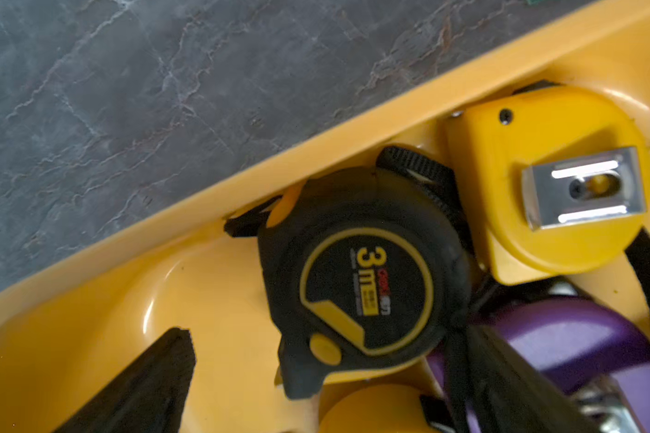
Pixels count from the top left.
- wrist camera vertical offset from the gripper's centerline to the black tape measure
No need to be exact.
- That's 0.02 metres up, gripper frame.
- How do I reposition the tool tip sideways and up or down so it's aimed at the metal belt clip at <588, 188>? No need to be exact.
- Shift 0.08 metres to the right and 0.04 metres up.
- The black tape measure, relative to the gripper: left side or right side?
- The answer is right.
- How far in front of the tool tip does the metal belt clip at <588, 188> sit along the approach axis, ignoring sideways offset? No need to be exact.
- 0.02 metres or so.
